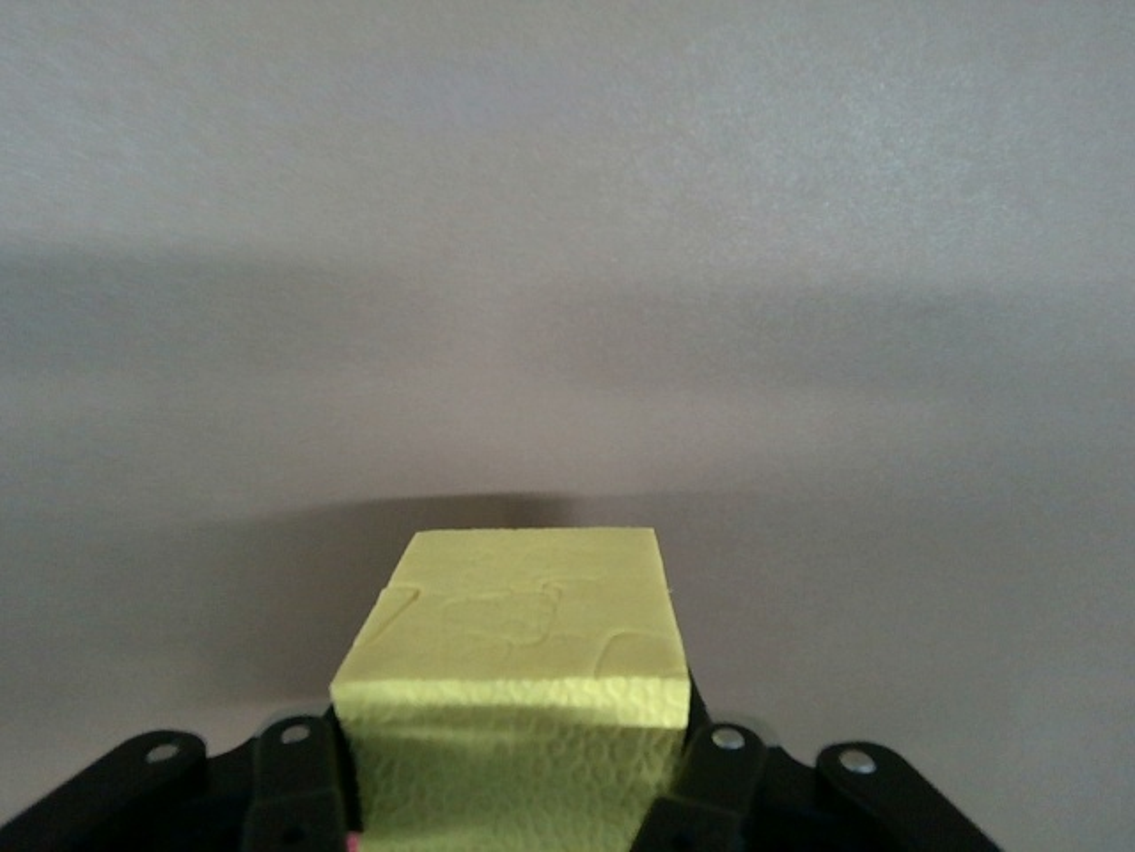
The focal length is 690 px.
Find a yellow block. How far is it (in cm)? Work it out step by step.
Location: (509, 687)
Edge pixels: (332, 690), (688, 690)
Size in pixels = 688 - 332 = 356 px
Real size ≈ 5.8 cm
Depth = focal length · real size / size in pixels = 690 · 5.8 / 356 = 11.2 cm
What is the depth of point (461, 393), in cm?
19.7
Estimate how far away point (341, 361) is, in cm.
19.1
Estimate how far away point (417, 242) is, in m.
0.184
